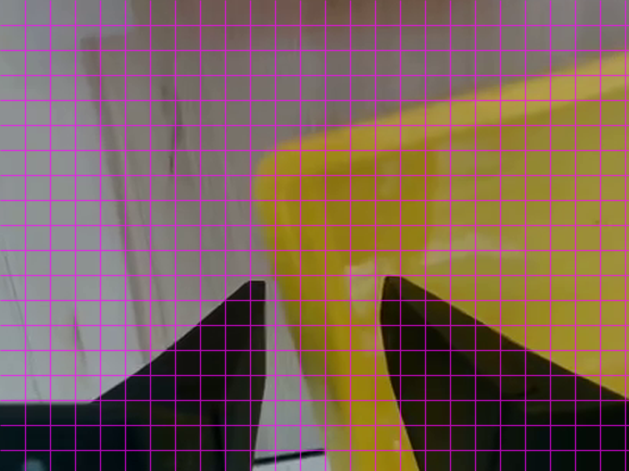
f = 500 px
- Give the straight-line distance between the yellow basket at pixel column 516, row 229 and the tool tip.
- about 9.4 centimeters
